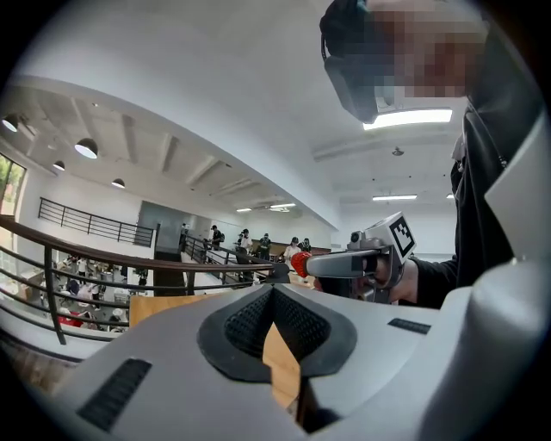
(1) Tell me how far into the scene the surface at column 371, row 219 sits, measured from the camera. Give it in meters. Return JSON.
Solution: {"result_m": 3.33}
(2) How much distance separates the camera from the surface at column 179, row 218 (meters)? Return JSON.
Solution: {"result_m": 4.58}
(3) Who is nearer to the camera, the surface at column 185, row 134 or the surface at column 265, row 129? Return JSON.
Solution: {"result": "surface at column 185, row 134"}
